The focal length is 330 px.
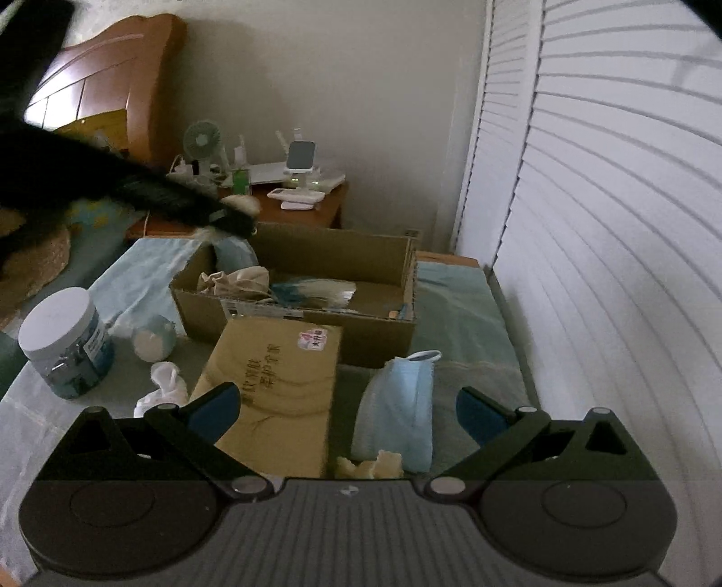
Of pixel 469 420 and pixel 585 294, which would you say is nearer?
pixel 469 420

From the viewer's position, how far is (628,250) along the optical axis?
0.569 ft

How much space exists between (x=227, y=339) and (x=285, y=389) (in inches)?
2.66

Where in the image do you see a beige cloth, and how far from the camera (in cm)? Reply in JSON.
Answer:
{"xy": [239, 280], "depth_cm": 30.4}

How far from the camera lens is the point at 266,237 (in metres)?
0.376

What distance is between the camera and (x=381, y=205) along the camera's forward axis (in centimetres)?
96.2

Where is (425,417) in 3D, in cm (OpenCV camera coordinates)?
(5.4, 7.6, 22.7)

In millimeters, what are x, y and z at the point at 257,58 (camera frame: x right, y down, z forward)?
(-256, -704, 717)

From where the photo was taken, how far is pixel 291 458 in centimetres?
17.3

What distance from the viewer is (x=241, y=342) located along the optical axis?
0.240m

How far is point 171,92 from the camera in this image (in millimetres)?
718

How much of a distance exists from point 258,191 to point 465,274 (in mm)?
601

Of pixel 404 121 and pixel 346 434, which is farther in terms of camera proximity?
pixel 404 121

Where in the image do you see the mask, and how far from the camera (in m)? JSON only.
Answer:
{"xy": [397, 407], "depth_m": 0.231}

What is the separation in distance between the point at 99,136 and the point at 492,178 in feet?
3.066

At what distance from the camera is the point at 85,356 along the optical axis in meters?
0.245

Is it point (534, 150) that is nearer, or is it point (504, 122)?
point (534, 150)

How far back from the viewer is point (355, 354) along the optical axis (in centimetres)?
29.2
